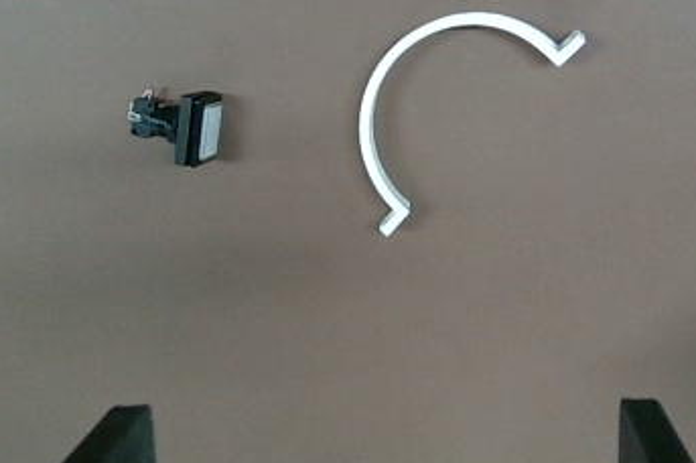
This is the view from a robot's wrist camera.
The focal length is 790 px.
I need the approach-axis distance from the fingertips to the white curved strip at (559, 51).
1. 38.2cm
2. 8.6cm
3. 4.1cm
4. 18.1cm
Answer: 1.
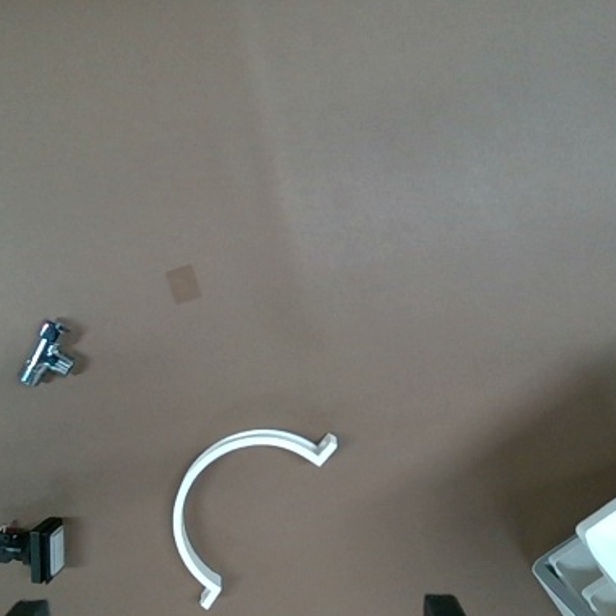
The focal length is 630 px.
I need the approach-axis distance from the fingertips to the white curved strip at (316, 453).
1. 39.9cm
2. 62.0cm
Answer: 1.
